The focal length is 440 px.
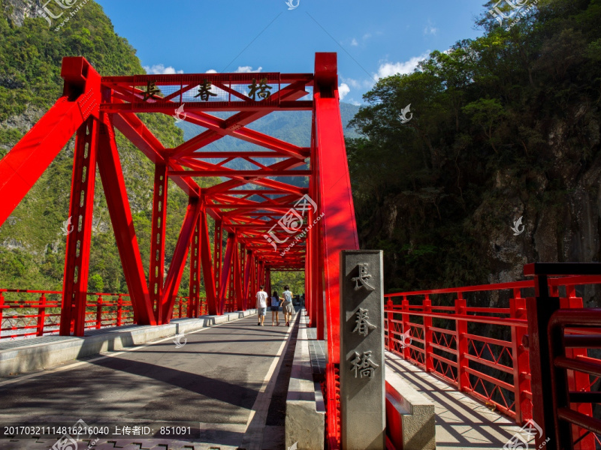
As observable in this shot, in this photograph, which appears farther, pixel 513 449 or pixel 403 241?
pixel 403 241

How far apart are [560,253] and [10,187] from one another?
65.7 ft

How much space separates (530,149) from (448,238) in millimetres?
5700

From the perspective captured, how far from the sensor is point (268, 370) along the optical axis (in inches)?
269

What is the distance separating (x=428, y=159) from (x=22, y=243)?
37.1 m

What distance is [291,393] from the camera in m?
3.72

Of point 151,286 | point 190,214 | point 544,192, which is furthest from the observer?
point 544,192

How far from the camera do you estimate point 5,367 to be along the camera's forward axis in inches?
224

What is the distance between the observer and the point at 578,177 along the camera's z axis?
1971 cm

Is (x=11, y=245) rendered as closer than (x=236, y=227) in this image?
No

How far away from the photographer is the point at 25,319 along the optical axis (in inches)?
1300

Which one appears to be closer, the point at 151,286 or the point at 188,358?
the point at 188,358

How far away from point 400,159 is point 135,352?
20.7 m

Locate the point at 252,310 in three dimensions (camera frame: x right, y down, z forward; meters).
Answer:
(-3.66, 6.59, 33.51)

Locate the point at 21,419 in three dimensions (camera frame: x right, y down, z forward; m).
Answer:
(-2.45, 1.71, 3.81)

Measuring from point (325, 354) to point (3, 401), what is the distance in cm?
416

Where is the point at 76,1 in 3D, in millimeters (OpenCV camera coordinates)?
(-4724, -4706, 9153)

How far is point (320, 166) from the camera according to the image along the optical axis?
661 centimetres

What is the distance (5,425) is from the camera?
3.63 m

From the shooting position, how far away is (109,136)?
931 cm

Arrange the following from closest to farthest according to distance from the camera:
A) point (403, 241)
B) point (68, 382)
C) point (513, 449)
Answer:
point (513, 449), point (68, 382), point (403, 241)

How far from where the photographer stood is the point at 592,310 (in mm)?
1241

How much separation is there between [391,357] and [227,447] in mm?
5367
